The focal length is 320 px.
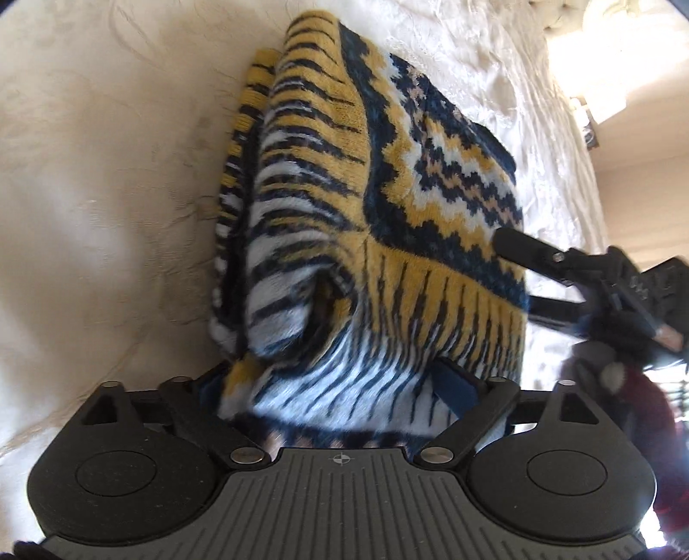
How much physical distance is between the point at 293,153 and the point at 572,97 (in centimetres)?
204.2

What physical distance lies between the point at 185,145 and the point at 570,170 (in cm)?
99.1

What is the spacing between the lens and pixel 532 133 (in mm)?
475

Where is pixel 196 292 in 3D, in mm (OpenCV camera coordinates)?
(-56, 2, 116)

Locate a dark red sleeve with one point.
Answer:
[662, 440]

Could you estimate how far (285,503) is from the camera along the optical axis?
0.048 metres

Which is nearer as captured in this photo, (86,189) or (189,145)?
(86,189)

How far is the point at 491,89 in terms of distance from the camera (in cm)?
35.3

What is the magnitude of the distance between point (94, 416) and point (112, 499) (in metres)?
0.038

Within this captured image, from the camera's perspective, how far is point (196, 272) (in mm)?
116

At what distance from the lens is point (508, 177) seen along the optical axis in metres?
0.212

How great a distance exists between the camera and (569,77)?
111.5 cm

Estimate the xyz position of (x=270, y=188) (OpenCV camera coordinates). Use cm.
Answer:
(-2.2, -3.1, 9.5)

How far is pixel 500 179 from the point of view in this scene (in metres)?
0.202

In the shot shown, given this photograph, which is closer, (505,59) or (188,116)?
(188,116)

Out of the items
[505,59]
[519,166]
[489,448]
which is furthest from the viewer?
[505,59]

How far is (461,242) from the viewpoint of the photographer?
0.161m

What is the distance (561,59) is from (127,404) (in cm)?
194.1
